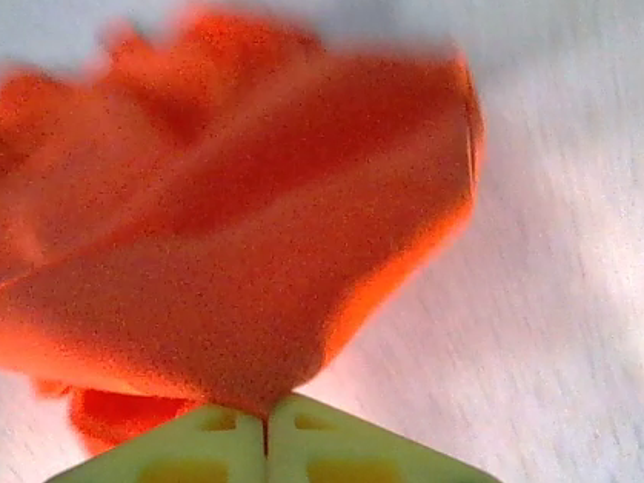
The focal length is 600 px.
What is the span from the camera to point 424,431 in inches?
12.33

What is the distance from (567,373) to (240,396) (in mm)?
228

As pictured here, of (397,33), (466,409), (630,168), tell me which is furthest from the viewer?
(397,33)

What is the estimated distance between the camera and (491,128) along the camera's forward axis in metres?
0.307

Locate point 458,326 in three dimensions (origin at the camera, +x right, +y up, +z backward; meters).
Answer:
(0.067, -0.042, -0.308)

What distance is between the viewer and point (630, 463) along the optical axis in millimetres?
270

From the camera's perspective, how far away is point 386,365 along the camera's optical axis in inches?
12.81

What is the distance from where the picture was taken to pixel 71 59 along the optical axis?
18.84 inches

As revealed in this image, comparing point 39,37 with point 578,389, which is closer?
point 578,389

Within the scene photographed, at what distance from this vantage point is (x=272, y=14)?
378 mm

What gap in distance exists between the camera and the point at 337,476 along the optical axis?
0.074 metres

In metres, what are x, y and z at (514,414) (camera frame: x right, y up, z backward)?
(0.088, -0.079, -0.293)

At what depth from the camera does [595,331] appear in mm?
279

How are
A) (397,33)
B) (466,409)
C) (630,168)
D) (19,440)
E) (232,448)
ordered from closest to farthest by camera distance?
(232,448), (630,168), (466,409), (397,33), (19,440)

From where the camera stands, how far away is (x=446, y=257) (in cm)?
31.4

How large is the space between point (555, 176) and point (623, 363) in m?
0.086

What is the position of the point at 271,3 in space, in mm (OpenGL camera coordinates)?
(-33, 154, -380)

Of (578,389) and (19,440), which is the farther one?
(19,440)

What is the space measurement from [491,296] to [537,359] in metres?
0.034

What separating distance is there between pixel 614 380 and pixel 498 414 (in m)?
0.052

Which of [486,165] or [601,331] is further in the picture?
[486,165]

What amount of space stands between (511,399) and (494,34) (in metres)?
0.179

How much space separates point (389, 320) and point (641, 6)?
0.189 m
